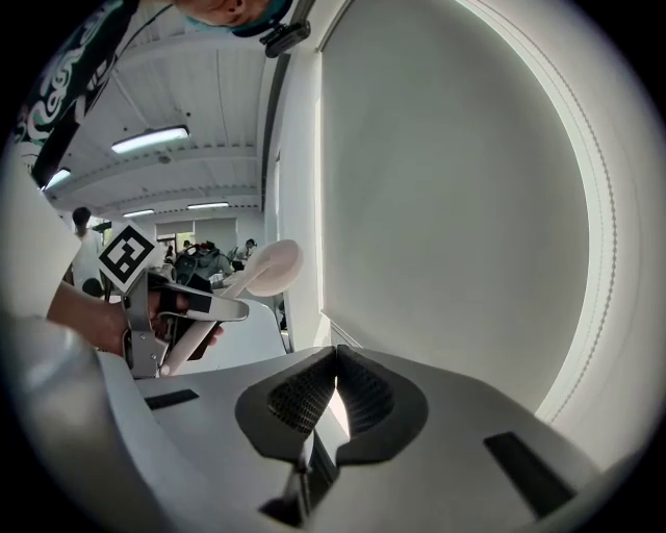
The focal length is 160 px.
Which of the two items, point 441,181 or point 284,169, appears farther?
point 284,169

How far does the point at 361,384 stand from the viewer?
0.07m

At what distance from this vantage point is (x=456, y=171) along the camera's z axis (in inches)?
7.66

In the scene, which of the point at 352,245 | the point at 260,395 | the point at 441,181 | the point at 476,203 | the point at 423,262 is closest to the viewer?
the point at 260,395

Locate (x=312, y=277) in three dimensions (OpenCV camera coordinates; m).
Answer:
(-0.114, 0.045, 0.769)

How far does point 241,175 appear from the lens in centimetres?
294.0

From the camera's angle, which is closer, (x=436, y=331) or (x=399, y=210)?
(x=436, y=331)

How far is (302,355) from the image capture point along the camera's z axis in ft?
0.29

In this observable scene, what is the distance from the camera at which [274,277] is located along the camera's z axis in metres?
0.28

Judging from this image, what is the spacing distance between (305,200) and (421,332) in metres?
0.70

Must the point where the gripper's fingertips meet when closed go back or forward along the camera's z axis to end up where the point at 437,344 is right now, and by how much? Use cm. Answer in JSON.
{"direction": "forward", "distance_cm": 14.7}

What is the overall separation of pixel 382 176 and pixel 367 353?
1.287ft

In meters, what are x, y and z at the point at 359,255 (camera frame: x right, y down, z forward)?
(0.072, -0.039, 0.478)

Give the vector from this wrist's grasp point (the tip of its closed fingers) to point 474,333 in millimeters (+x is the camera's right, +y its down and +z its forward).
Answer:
(224, 50, 85)

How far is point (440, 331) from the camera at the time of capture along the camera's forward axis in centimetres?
24.8

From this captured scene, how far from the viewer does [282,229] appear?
0.72 metres

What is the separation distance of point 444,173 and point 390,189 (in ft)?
0.44

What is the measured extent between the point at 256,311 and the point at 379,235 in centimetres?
111.7

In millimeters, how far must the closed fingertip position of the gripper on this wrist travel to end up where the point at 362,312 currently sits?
400

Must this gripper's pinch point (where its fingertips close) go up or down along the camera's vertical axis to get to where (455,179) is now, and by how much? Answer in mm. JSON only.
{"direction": "up", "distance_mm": 197}

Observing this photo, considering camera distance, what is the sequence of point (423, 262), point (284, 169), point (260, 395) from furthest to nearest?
point (284, 169) > point (423, 262) > point (260, 395)

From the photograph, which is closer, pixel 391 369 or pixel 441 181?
pixel 391 369

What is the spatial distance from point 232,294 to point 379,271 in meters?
0.33

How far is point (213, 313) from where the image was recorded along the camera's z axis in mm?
148

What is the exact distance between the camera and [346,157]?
1.593 ft

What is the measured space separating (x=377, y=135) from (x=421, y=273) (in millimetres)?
370

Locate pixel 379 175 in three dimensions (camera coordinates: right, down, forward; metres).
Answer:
(0.110, -0.236, 0.360)
